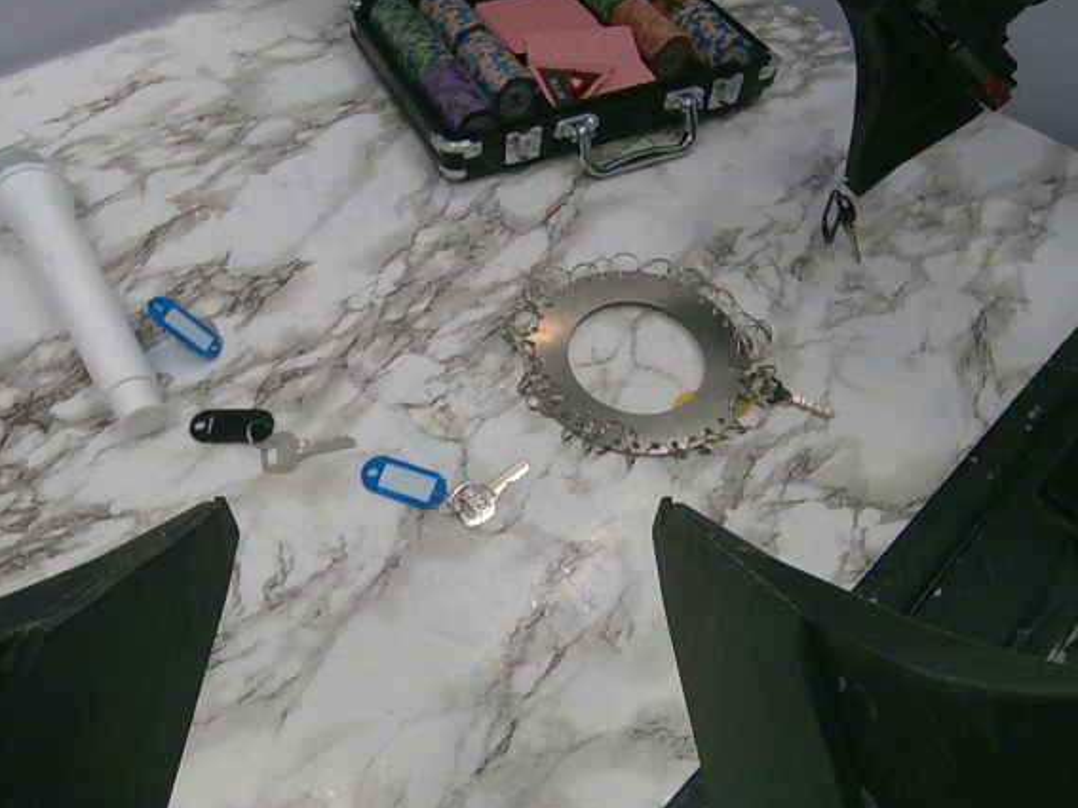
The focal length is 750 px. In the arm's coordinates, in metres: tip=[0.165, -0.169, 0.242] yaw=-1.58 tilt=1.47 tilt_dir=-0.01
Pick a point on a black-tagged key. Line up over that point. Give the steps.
Black-tagged key: pixel (217, 426)
Going straight down, the gripper lands at: (445, 752)
Offset right in the picture: about -0.134 m
Offset up in the picture: about 0.171 m
Picture right, in the arm's axes = (cos(yaw), sin(yaw)) = (cos(-1.58), sin(-1.58)) = (-0.009, -1.000)
Picture up, in the arm's axes = (-sin(yaw), cos(yaw)) = (1.000, -0.009)
Move = offset right * picture right + offset up * picture up = -0.134 * (-0.009, -1.000) + 0.171 * (1.000, -0.009) = (0.172, 0.132) m
New position = tip + move = (0.165, -0.169) + (0.172, 0.132) = (0.337, -0.037) m
Distance to move = sqrt(0.172^2 + 0.132^2) = 0.217 m
Already lined up (within 0.02 m)? 0.217 >= 0.02, so no
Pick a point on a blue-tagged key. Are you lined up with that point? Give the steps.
Blue-tagged key: pixel (196, 333)
Going straight down, the gripper lands at: (445, 752)
Offset right in the picture: about -0.155 m
Offset up in the picture: about 0.231 m
Picture right, in the arm's axes = (cos(yaw), sin(yaw)) = (cos(-1.58), sin(-1.58)) = (-0.009, -1.000)
Picture up, in the arm's axes = (-sin(yaw), cos(yaw)) = (1.000, -0.009)
Move = offset right * picture right + offset up * picture up = -0.155 * (-0.009, -1.000) + 0.231 * (1.000, -0.009) = (0.232, 0.153) m
New position = tip + move = (0.165, -0.169) + (0.232, 0.153) = (0.397, -0.016) m
Distance to move = sqrt(0.232^2 + 0.153^2) = 0.278 m
Lined up (within 0.02 m)? 0.278 >= 0.02, so no
